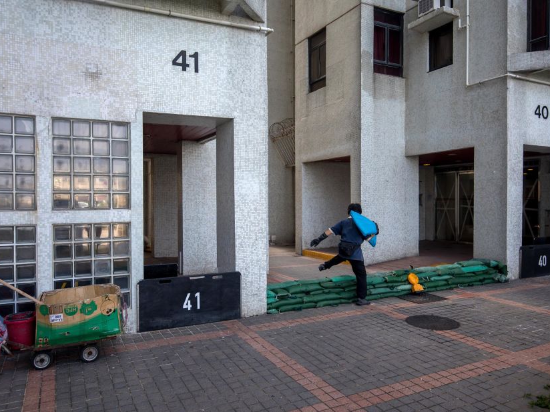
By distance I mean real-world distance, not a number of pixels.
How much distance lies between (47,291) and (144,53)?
3624 mm

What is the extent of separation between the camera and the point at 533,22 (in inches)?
411

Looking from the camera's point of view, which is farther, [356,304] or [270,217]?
[270,217]

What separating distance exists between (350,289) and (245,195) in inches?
107

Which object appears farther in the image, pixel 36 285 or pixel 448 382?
pixel 36 285

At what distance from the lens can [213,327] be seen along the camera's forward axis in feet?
22.1

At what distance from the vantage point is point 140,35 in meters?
6.53

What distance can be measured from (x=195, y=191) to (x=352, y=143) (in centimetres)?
466

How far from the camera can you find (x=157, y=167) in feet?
41.9

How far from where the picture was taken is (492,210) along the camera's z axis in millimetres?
10402

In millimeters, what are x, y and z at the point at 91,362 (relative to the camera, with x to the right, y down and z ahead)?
(-2235, 1904, 5393)

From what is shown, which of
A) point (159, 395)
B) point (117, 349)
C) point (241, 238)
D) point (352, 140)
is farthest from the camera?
point (352, 140)

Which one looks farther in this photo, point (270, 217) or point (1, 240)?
point (270, 217)

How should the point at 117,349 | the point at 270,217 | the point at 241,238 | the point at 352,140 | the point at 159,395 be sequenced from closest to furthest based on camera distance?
the point at 159,395 < the point at 117,349 < the point at 241,238 < the point at 352,140 < the point at 270,217

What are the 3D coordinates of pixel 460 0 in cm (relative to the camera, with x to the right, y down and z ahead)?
(472, -525, 1117)

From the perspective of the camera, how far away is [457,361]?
17.7 feet

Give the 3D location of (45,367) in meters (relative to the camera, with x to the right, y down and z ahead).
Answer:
(-2.68, 1.88, 5.17)

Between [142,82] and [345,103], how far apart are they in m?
7.45

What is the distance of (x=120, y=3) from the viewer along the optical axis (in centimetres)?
637

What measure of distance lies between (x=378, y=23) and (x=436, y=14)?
1857mm

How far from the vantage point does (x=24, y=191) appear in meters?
5.99

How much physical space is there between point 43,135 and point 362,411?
17.3 ft

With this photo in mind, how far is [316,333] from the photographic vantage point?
21.2 feet
